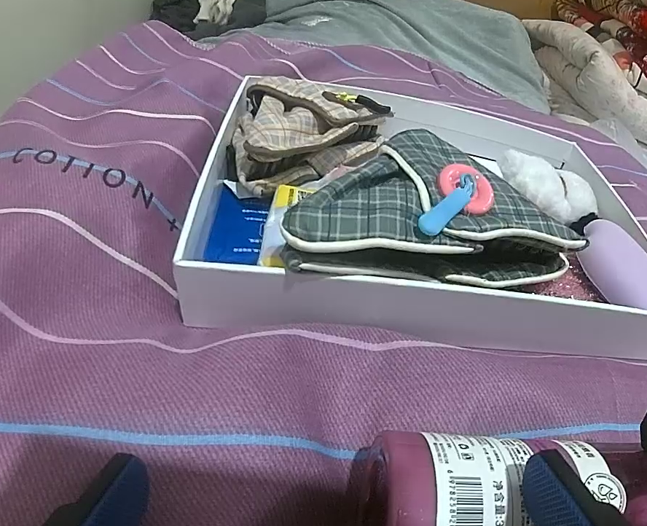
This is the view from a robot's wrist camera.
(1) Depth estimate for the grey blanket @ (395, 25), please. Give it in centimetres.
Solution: 67.6
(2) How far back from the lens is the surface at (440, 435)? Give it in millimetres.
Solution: 112
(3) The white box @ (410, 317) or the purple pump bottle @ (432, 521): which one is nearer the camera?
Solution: purple pump bottle
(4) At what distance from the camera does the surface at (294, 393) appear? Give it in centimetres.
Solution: 14.5
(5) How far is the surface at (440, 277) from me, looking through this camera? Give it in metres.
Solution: 0.173
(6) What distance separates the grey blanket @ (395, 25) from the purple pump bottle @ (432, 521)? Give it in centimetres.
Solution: 75.3
